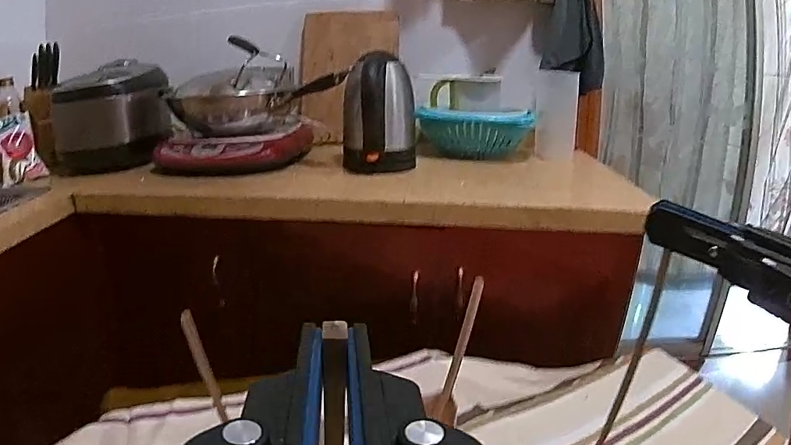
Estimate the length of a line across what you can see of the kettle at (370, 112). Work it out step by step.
Actual size: about 13.6 cm
Endpoints: (343, 112), (413, 112)
Size in the image = 413 - 343 = 70 px
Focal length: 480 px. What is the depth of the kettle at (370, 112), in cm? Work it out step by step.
Depth = focal length * actual size / size in the image = 480 * 13.6 / 70 = 93.3 cm
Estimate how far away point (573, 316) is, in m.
0.784
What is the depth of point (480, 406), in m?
0.570
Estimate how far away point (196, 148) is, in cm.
95.4
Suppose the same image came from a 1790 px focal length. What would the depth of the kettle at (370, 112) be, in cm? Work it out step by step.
Depth = focal length * actual size / size in the image = 1790 * 13.6 / 70 = 347.8 cm
